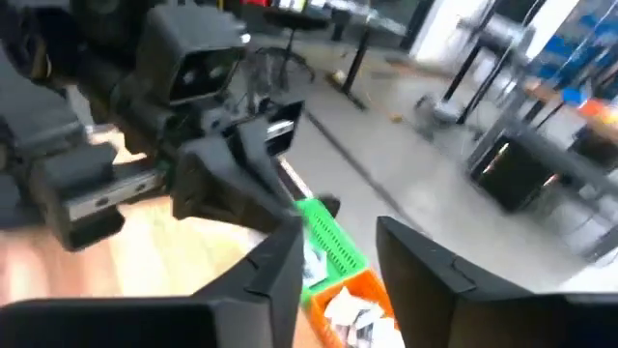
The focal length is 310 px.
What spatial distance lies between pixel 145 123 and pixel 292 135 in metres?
0.133

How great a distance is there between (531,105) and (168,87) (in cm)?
335.7

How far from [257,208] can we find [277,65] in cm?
220.3

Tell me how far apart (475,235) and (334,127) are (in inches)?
53.88

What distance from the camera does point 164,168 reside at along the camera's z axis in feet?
0.556

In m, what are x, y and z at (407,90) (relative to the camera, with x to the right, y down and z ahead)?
(1.199, -1.079, 4.030)

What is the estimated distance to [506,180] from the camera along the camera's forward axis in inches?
97.49

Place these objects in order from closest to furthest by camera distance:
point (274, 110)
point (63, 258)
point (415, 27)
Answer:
point (274, 110) → point (63, 258) → point (415, 27)

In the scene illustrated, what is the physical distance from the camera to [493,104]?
12.038 feet

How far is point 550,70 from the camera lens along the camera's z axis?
9.639 feet

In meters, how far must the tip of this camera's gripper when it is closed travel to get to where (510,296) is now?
0.059

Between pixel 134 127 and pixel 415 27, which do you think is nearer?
pixel 134 127

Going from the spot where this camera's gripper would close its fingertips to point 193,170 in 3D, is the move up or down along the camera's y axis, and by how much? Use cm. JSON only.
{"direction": "up", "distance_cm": 2.0}

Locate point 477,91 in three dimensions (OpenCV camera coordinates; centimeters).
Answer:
(162.7, -82.9, 311.6)

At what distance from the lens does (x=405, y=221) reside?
203.6cm

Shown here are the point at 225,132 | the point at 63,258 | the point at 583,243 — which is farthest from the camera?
the point at 583,243

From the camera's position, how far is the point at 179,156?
0.529ft

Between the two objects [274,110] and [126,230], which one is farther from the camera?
[126,230]

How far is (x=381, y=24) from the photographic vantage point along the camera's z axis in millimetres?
2710

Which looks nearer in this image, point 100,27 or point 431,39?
point 100,27

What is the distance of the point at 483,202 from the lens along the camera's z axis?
2.544 m

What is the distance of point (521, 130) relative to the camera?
2.613 meters

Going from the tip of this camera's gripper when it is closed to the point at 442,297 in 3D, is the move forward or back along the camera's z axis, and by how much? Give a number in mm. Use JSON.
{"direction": "back", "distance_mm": 47}

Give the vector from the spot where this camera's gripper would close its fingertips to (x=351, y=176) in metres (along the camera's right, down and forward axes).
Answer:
(0.253, -0.003, 2.124)

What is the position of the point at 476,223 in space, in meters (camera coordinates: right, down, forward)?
(1.185, 0.364, 2.285)

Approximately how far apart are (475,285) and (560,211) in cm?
343.4
